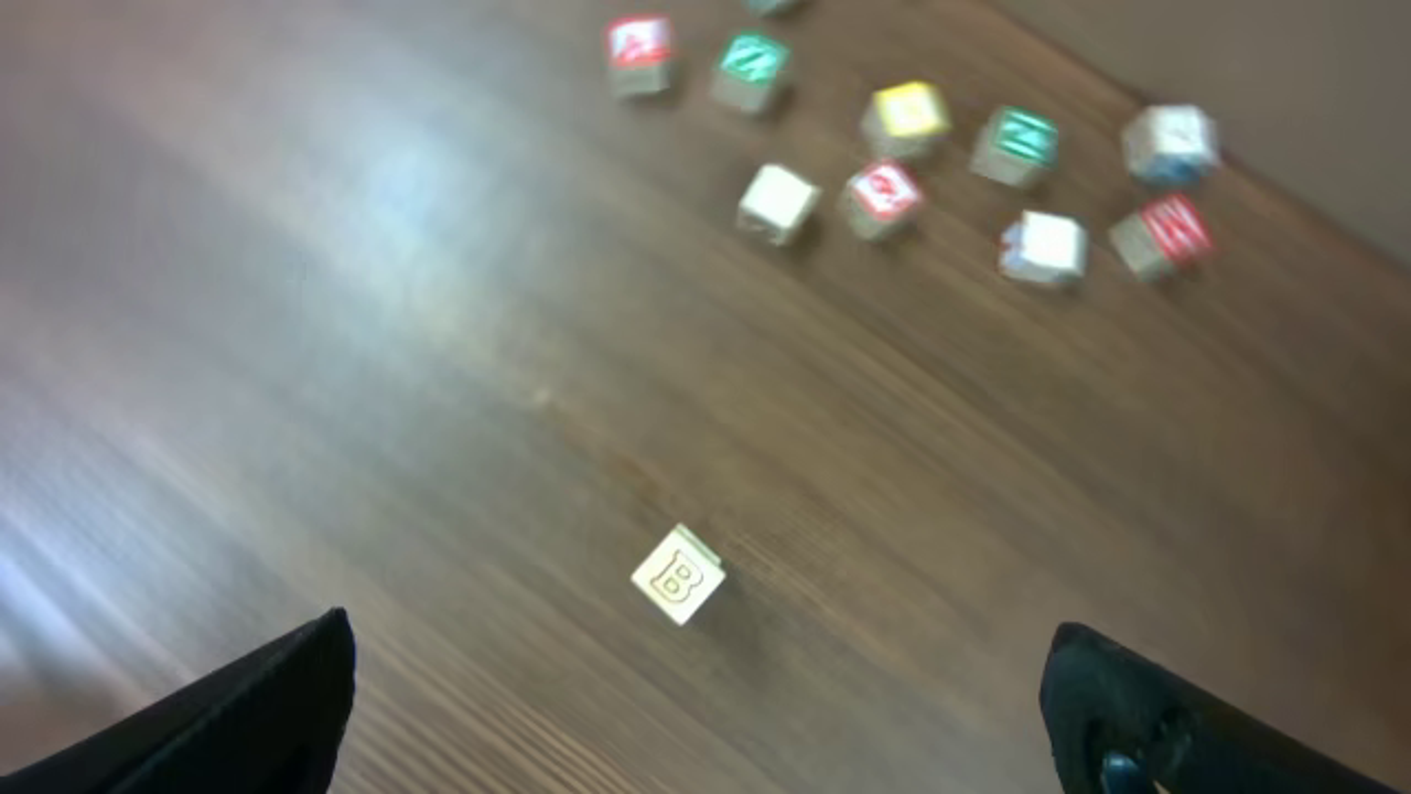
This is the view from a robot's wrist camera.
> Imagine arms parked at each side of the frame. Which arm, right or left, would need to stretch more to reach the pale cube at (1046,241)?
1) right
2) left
2
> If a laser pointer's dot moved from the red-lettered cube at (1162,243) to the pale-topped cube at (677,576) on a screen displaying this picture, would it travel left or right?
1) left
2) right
1
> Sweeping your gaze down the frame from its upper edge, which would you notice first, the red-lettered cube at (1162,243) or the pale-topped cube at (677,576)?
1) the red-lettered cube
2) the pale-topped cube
1
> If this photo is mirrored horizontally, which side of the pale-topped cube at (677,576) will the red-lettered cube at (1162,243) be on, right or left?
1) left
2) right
1
